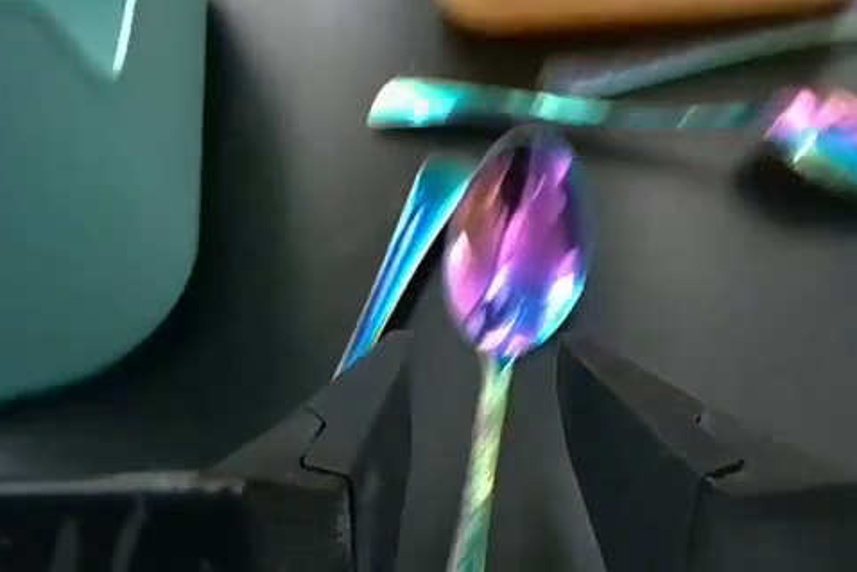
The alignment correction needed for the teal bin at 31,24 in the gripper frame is 0.086 m left and 0.059 m up.
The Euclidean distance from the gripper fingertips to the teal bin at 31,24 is 0.107 m.
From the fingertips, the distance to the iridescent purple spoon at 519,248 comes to 0.068 m.
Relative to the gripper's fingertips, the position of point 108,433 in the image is lower.
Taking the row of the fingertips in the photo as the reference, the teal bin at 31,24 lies above it.
